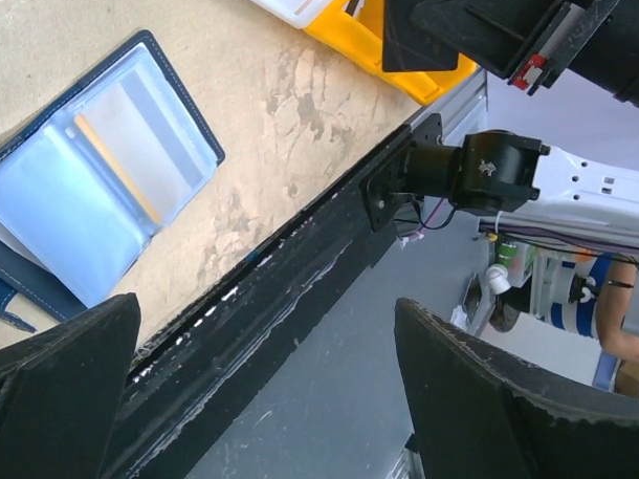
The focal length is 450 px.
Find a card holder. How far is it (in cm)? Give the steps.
Location: (91, 190)
Edges: (26, 126), (136, 257)
Apparent span = √((136 − 26)² + (257 − 126)²) = 171 px
True span ≈ 9.8 cm
Depth = focal length × true span / apparent span = 450 × 9.8 / 171 = 25.8 cm
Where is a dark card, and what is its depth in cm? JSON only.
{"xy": [416, 51], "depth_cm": 31.4}
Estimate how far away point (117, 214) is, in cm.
27.4
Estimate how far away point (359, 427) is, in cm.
60.2
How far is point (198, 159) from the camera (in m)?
0.311
